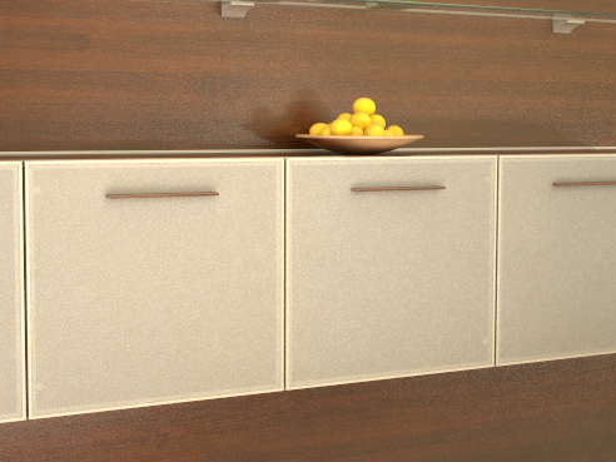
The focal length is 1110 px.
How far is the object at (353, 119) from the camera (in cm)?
290.8
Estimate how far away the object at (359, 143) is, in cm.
292.5
